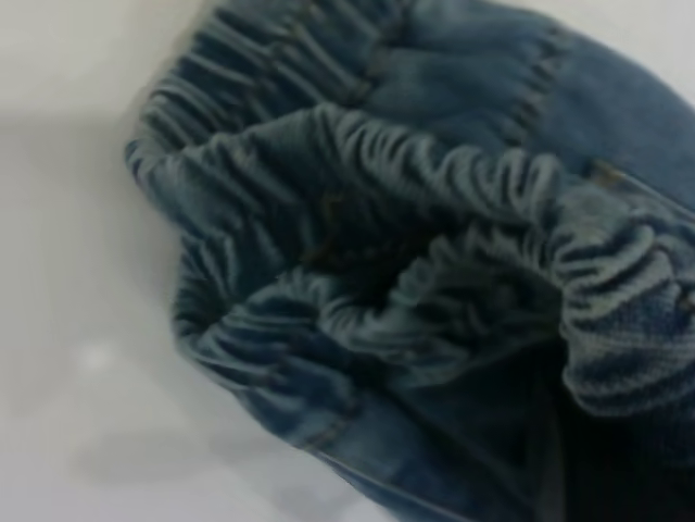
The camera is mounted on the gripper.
How far back from the lens is the point at (673, 71)? 228 mm
Find the distance between the point at (24, 388) and the camera. 131 mm
closer one? the point at (14, 257) / the point at (631, 36) the point at (14, 257)
Depth difference? the point at (4, 71) vs. the point at (675, 480). 41 mm
I need to know: is the point at (128, 499) over 72 mm from the camera? yes
